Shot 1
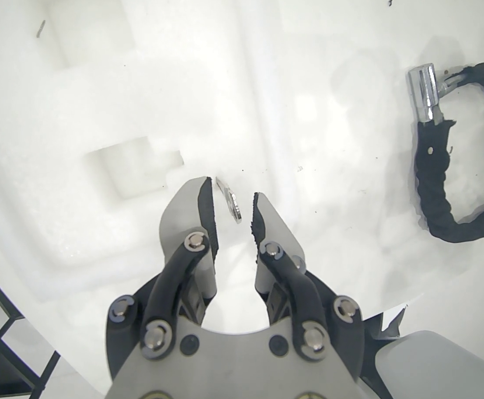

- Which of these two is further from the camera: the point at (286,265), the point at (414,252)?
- The point at (414,252).
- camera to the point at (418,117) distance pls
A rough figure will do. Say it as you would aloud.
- Nineteen centimetres.
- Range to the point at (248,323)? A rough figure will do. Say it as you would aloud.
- Twenty-four centimetres.
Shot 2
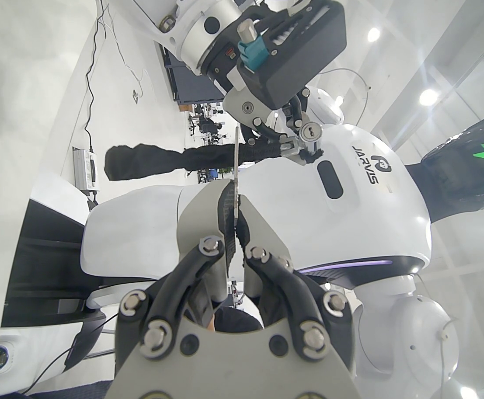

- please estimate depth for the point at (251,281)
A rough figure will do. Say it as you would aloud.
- Nine centimetres.
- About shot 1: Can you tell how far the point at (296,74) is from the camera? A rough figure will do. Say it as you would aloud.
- Sixteen centimetres.
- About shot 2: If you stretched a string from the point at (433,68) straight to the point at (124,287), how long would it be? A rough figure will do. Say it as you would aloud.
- Four hundred seventy-eight centimetres.
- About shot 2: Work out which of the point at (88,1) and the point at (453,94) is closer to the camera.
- The point at (88,1).
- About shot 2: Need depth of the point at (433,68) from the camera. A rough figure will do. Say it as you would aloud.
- Three hundred ten centimetres.
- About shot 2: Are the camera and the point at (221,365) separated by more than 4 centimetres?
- Yes.
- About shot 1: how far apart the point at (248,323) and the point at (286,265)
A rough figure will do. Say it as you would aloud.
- Nineteen centimetres.
